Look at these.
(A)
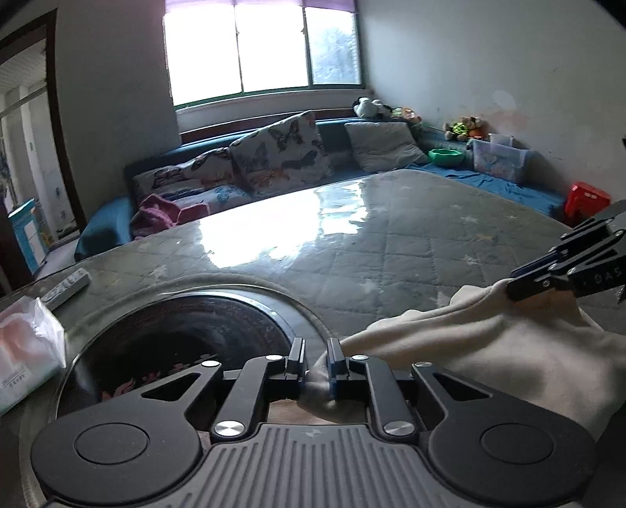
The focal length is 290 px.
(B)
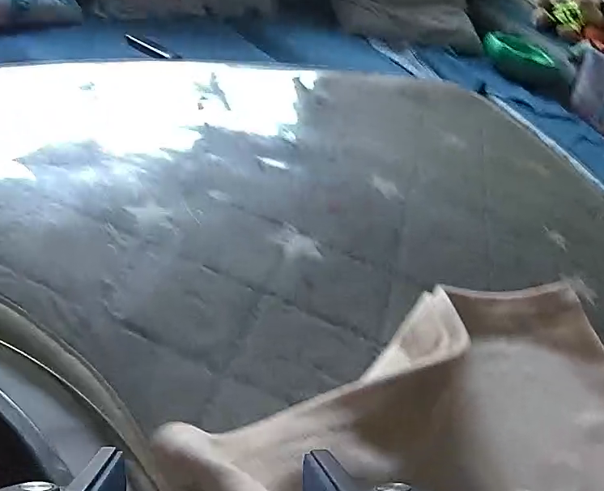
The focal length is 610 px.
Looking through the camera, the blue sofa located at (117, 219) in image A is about 102.5 centimeters away.
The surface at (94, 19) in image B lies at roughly 138.4 centimeters from the camera.
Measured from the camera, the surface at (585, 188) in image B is 50.5 centimeters away.
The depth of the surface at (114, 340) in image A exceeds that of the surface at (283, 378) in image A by 13.0 centimeters.
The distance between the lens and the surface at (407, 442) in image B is 18.9 centimeters.
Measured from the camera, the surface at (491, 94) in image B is 172.9 centimeters away.
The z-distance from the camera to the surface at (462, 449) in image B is 20.4 centimeters.
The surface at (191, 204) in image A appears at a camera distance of 137.5 centimeters.
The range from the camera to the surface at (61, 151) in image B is 30.2 centimeters.
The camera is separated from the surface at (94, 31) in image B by 132.1 centimeters.
